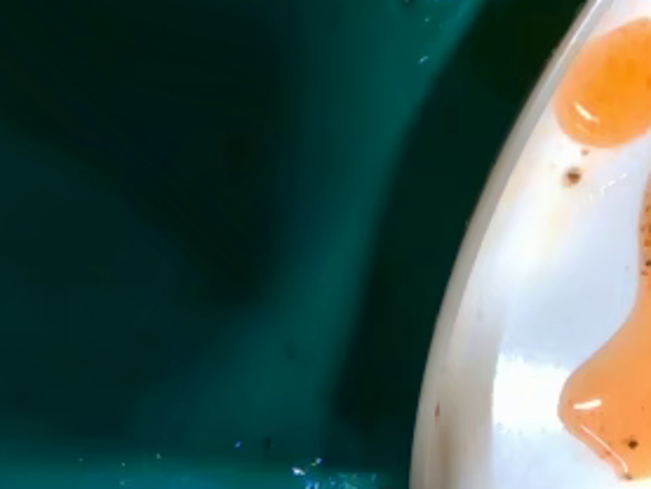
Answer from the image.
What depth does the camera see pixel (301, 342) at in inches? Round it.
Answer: About 4in
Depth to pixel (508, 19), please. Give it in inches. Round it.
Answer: About 3in
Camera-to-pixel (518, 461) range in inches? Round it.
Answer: About 4in
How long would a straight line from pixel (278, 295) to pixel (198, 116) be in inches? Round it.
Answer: About 1in
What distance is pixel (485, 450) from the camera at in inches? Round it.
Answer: About 4in
